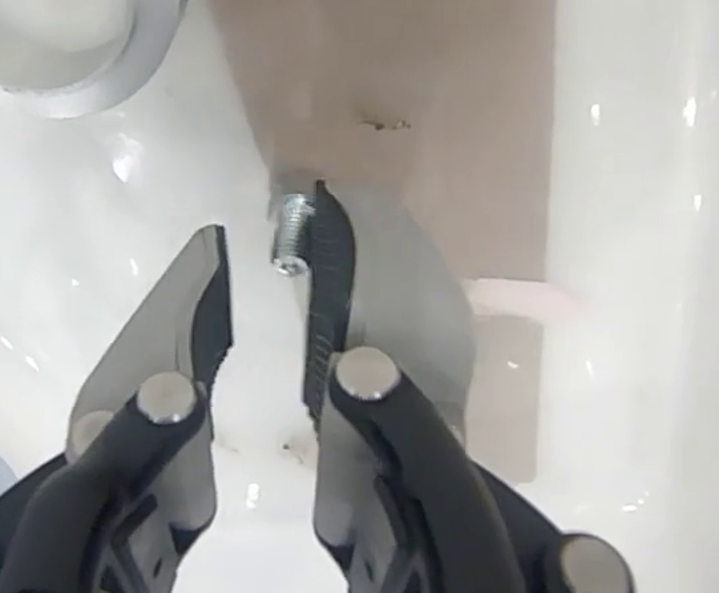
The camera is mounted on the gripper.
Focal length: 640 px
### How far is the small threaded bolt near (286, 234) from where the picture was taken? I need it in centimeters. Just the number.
13.1

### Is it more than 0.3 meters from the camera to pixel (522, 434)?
nope

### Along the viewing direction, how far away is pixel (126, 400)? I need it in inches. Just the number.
3.4

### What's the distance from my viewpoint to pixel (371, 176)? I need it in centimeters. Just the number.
13.5

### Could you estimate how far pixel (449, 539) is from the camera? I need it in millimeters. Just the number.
75

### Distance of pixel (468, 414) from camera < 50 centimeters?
yep

